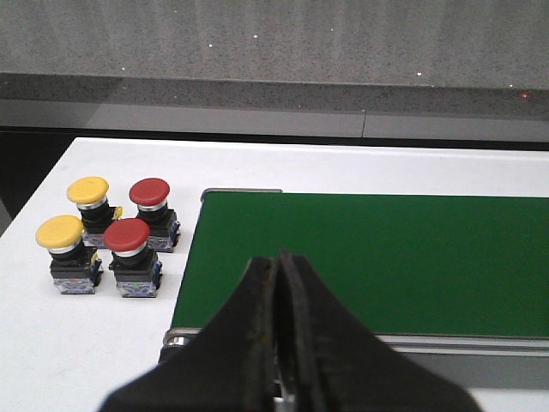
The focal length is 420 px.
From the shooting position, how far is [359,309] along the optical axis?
313mm

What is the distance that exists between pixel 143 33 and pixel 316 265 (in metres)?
0.510

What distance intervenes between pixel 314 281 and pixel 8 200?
78.8 cm

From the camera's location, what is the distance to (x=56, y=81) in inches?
22.26

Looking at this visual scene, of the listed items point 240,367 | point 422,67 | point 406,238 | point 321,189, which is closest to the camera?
point 240,367

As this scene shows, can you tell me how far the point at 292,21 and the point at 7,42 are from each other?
0.447 metres

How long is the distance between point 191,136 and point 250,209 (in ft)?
0.836

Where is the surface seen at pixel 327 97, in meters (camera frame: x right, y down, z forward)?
(0.068, -0.116, 0.549)

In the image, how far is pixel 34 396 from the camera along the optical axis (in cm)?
33.0

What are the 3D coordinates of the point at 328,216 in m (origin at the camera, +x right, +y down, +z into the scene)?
(0.049, 0.028, 0.389)

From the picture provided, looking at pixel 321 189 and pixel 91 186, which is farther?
pixel 321 189

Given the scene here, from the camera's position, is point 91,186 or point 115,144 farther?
point 115,144

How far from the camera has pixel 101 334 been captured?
1.218 feet

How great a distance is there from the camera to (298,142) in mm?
606

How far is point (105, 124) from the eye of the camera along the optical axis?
610mm

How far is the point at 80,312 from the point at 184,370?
1.232 ft

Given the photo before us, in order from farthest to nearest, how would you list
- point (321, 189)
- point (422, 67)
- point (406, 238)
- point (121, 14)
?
point (121, 14) → point (422, 67) → point (321, 189) → point (406, 238)

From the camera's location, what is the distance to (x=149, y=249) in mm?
392

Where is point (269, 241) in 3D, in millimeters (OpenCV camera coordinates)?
(-5, 48, 366)

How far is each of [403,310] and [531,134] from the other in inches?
15.55

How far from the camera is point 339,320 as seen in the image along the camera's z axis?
80 millimetres

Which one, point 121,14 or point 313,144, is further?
point 121,14

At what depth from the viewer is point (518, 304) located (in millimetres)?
314
